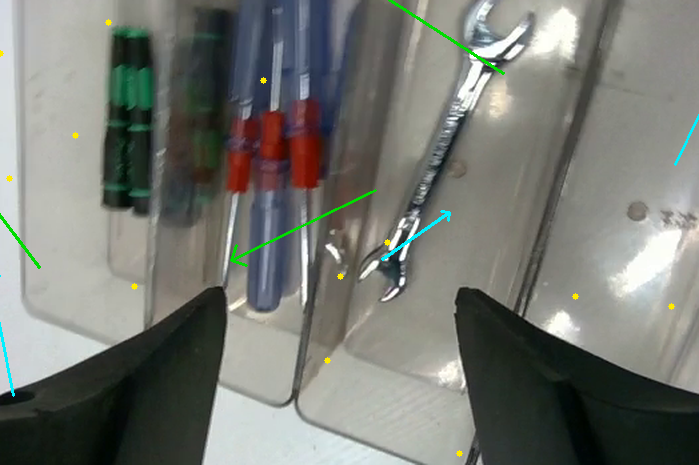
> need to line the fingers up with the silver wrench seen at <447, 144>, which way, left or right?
Right
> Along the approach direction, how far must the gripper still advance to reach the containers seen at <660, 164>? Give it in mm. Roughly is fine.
~81 millimeters
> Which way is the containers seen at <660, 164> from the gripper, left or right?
Right
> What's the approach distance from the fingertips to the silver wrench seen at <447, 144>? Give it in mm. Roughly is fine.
~107 millimeters
